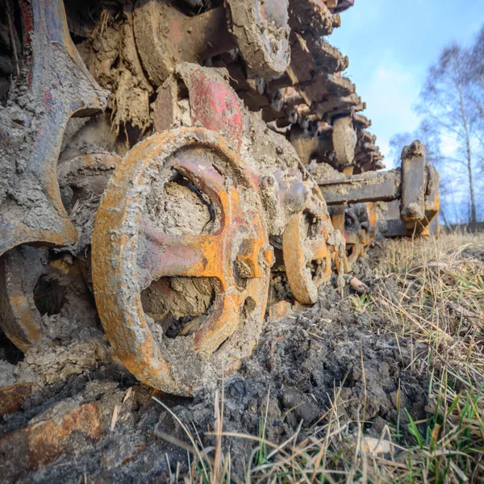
Along the camera's viewing axis, the rusted disc at (x=180, y=259) is 0.881m out.
The wheel spoke at (x=176, y=255) has a width of 0.079m.
